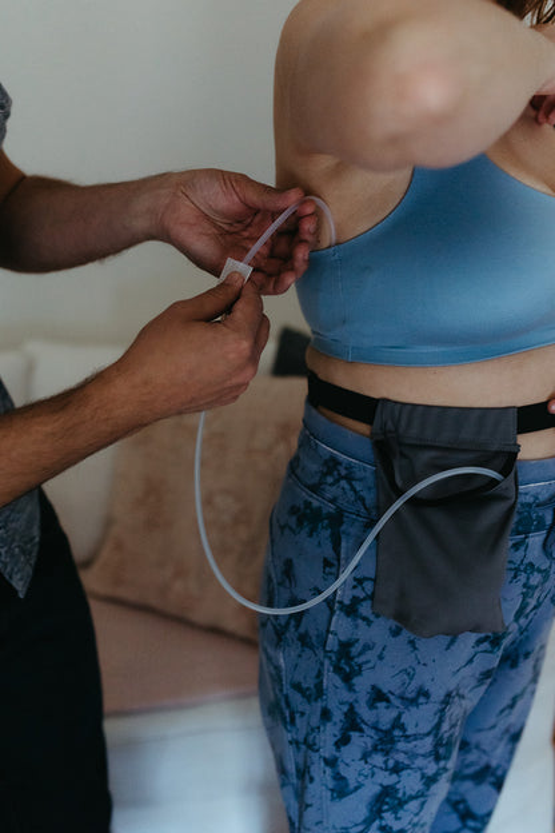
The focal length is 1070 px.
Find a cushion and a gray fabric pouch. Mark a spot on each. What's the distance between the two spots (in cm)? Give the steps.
Cushion: pixel (168, 507), depth ≈ 180.4 cm
Gray fabric pouch: pixel (444, 517), depth ≈ 102.2 cm
Offset in the image plane ≈ 34.8 cm
Depth offset = 180.4 - 102.2 = 78.2 cm
Distance = sqrt(offset in the image plane^2 + depth offset^2) = sqrt(34.8^2 + 78.2^2) = 85.6 cm
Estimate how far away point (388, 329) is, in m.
0.997
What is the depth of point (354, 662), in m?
1.045
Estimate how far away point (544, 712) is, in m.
1.665
